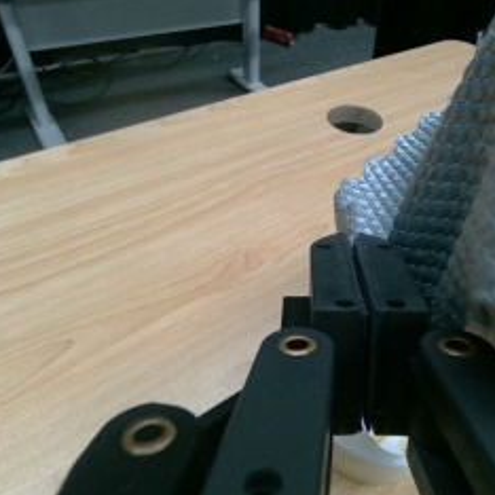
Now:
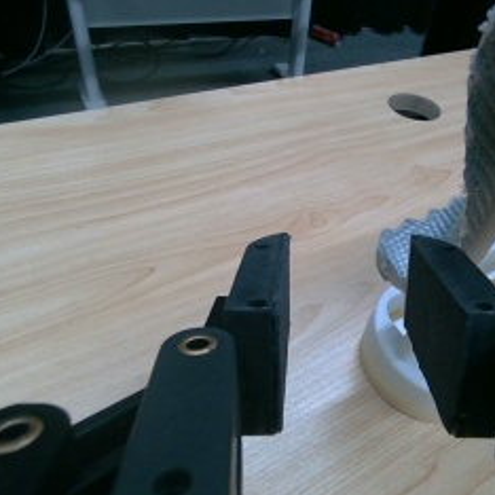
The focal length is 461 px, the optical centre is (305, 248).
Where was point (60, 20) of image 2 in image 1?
[0, 45]
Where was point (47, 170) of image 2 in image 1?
out of view
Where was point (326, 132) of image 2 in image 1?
[262, 158]
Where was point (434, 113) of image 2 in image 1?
[377, 123]
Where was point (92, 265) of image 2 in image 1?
[2, 346]
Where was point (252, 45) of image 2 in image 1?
[205, 52]
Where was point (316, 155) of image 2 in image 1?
[251, 186]
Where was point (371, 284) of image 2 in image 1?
hidden
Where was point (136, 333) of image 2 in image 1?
[51, 422]
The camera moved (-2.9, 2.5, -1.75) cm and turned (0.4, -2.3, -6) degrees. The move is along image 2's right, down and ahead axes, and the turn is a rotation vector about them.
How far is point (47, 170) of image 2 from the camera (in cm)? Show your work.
Same point in image 1: out of view, so can't triangulate
Estimated depth ~ 29.4 cm
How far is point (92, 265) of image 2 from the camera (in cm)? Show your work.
Same point in image 1: (2, 346)
Lens distortion: small
Corrected for the turn = (2, 346) rotated by (-0.4, 2.3, 6) degrees = (19, 316)
Disparity in x = 19 - 92 = -73 px
Pixels from centre = 19 - 305 = -286 px
Depth = (focal length * move right - pixels from centre * move ahead) / disparity = (461 * (-2.9) - (-286) * (-1.75)) / (-73) = (-1336.9 - 500.5) / (-73) = -1837.4 / (-73) = 25.2 cm
